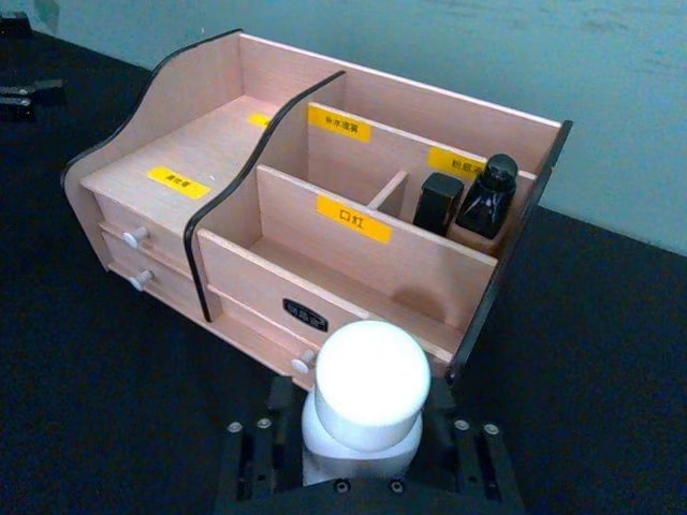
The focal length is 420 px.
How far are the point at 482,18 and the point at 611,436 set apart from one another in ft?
1.117

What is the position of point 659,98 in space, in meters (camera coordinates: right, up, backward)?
(0.255, 0.128, -0.335)

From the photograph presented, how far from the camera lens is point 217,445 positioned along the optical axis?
0.818 ft

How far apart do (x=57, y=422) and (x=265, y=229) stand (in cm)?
17.6

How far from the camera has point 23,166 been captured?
0.434 meters

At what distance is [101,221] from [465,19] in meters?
0.348

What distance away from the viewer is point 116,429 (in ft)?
0.829

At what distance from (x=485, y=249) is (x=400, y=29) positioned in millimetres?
278

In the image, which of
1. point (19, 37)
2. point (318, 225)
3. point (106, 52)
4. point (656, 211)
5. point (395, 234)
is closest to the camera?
point (395, 234)

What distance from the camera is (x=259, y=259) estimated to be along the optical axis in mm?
235

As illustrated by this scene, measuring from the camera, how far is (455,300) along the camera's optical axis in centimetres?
24.7

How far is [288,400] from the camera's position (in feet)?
0.479

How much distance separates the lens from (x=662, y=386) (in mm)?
293

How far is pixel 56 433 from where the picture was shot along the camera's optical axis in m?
0.249

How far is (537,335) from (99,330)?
321mm

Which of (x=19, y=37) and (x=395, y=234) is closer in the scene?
(x=395, y=234)

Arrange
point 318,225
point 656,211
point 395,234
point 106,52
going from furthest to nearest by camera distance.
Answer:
1. point 106,52
2. point 656,211
3. point 318,225
4. point 395,234

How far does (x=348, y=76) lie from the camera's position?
1.064 ft

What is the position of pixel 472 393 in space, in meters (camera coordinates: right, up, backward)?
(0.088, -0.091, -0.281)

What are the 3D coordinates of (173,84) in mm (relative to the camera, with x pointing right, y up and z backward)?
(-128, 133, -321)

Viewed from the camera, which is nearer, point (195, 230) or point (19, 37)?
point (195, 230)

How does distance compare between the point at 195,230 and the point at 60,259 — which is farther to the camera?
the point at 60,259

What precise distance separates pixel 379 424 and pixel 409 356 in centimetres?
2.1
